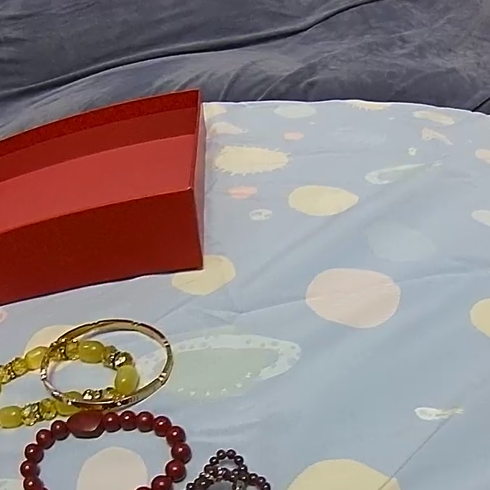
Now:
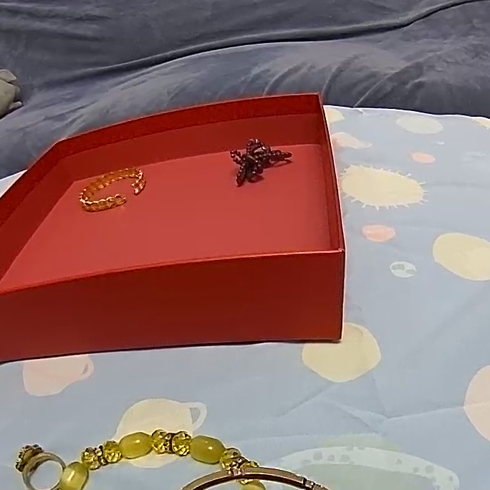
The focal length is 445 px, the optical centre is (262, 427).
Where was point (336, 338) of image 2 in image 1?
[199, 266]
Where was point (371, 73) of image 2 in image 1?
[267, 76]
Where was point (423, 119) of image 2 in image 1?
[300, 107]
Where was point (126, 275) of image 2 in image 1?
[30, 227]
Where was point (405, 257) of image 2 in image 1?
[264, 206]
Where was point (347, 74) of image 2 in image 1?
[244, 79]
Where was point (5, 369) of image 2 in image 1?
out of view
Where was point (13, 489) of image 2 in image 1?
out of view
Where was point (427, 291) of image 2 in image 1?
[279, 227]
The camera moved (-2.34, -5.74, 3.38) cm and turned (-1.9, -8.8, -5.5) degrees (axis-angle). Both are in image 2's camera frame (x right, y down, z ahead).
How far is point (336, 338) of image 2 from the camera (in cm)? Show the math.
In image 1: (199, 266)
Lens distortion: too large to triangulate
Depth: about 19.5 cm
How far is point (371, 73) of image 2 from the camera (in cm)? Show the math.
In image 1: (267, 76)
Lens distortion: too large to triangulate
Depth: about 63.2 cm
